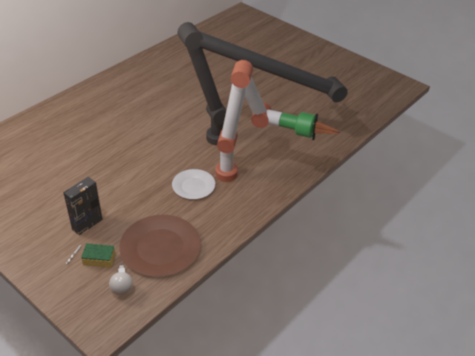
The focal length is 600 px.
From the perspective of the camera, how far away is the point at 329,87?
79.88 inches

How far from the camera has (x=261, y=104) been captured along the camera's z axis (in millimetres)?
1927

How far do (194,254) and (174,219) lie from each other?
15.9 cm

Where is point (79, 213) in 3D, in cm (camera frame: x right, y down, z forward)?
(-48.2, 11.0, 183.7)

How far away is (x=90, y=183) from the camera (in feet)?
5.969

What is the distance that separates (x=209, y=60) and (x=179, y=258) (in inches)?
44.41

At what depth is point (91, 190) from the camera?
6.002ft

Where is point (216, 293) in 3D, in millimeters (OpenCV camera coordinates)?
(-88, 483, 2515)

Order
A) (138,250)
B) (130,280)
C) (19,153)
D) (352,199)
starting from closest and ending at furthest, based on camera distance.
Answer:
(130,280) < (138,250) < (19,153) < (352,199)

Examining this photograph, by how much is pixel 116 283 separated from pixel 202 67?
76.1cm

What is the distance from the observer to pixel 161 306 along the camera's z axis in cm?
170.6

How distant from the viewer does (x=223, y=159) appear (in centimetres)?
203.8

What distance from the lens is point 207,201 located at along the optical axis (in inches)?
79.42

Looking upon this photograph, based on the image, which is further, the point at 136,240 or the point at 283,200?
the point at 283,200

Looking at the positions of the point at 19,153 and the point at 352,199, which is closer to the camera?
the point at 19,153

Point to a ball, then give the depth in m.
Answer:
(121, 283), 1.686 m

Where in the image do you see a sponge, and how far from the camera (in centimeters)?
[98, 255], 178.5 centimeters

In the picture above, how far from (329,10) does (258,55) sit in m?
2.605

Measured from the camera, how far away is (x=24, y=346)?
2.305 metres
